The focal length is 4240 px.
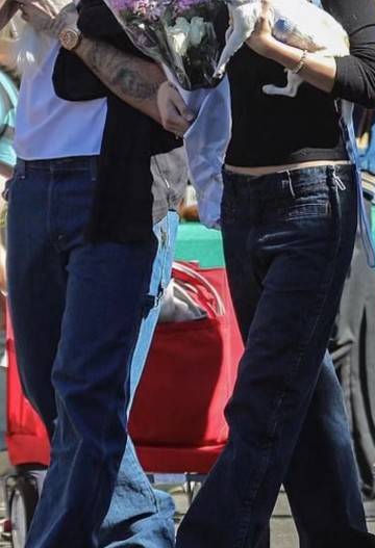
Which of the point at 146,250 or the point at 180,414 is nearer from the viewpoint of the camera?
the point at 146,250

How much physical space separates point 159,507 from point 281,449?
1.18m

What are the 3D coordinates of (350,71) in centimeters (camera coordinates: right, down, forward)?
(35, -44, 921)

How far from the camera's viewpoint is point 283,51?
903 cm

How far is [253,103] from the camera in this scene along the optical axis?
9.50m

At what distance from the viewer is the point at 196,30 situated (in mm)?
9079

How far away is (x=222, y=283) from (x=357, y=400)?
5.86 feet

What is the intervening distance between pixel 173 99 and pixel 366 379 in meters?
5.08

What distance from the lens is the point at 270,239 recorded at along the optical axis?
9.45 m

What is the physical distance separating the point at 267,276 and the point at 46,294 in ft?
2.46

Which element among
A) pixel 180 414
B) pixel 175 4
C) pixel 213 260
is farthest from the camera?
pixel 213 260

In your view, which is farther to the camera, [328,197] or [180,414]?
[180,414]

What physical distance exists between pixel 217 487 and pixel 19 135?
1.16 meters

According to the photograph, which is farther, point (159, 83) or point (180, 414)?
point (180, 414)

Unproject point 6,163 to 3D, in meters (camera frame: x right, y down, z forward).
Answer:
(-0.63, -0.38, 14.70)

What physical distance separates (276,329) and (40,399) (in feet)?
3.53

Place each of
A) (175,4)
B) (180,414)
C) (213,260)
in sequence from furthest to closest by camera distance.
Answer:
(213,260) → (180,414) → (175,4)

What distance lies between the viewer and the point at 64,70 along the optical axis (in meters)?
9.88

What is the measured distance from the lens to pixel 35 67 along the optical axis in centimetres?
999

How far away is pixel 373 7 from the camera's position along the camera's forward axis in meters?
9.53

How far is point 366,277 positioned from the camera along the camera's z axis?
14.6 m

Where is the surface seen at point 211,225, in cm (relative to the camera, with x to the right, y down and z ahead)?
(6, -12, 1005)

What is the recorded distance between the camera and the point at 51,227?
988 centimetres
